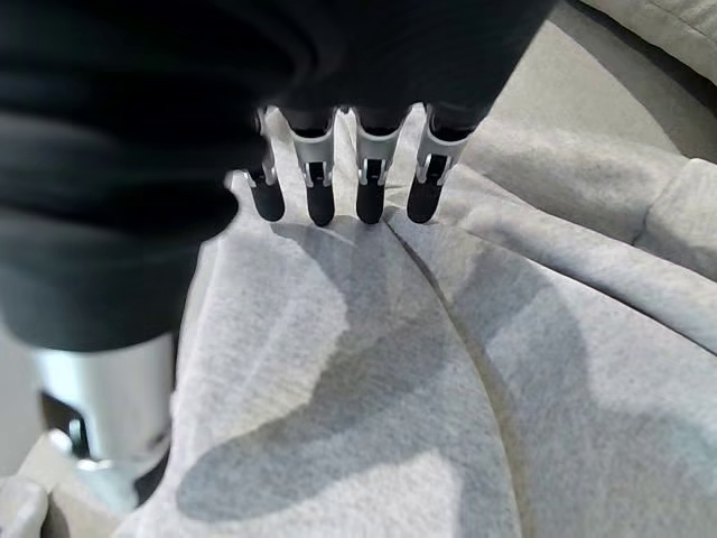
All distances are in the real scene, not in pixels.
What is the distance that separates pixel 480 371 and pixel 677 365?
0.194 feet

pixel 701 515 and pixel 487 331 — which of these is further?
pixel 487 331

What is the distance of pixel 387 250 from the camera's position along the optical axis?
0.495 feet

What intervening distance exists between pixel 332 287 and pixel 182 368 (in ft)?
0.194

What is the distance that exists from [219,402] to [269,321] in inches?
1.24

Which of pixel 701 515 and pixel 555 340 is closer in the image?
pixel 701 515

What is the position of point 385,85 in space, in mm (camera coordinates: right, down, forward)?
(9, -39, 69)

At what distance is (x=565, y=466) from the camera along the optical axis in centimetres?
10.2

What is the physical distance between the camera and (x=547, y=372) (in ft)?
0.387

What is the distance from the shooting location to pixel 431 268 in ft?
0.480

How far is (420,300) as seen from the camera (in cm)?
13.6

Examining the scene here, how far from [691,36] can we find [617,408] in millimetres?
377

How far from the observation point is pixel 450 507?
0.309 feet

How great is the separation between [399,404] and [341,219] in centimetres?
8.7

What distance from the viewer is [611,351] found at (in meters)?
0.117

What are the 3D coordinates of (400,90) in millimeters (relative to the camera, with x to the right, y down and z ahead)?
(12, -39, 71)

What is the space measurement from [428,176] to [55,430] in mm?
126

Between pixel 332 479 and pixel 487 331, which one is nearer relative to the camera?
pixel 332 479

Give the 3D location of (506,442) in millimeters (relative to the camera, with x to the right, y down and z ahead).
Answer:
(50, 47, 107)

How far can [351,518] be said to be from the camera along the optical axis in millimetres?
92

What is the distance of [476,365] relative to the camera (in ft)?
0.398
